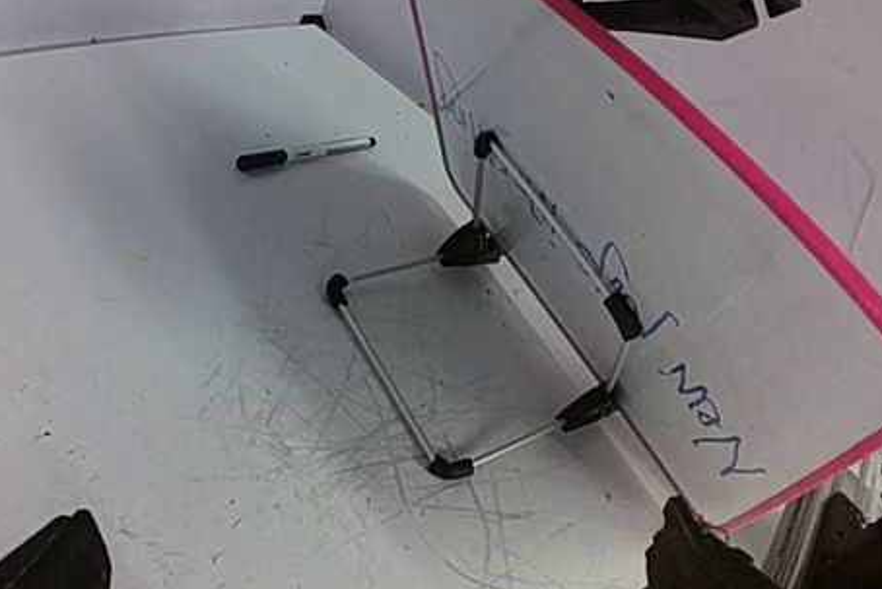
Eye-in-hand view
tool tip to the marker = 44.7 cm.
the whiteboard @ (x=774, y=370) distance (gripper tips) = 19.0 cm.
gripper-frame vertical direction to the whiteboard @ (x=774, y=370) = Down.
